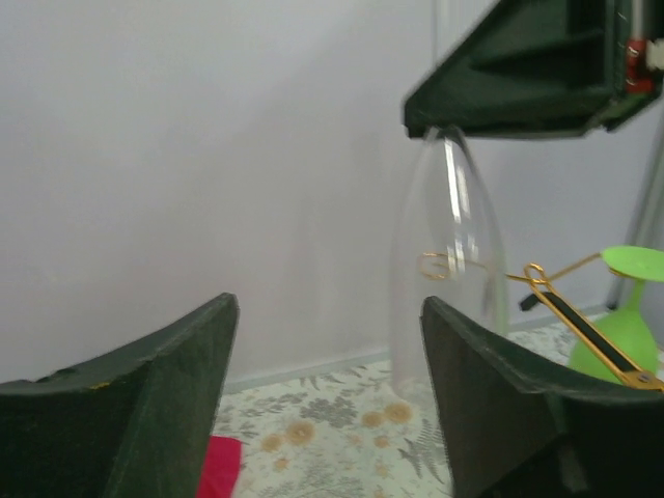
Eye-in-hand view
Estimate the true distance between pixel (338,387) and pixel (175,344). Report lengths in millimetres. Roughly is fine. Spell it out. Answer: Five hundred eighty-eight millimetres
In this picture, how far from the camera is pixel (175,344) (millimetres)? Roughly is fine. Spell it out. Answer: Ninety-six millimetres
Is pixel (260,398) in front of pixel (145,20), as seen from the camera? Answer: No
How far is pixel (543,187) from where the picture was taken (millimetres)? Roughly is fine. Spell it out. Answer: Six hundred fifty-seven millimetres
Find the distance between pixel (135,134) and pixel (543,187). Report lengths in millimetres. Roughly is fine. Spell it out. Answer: Six hundred ten millimetres
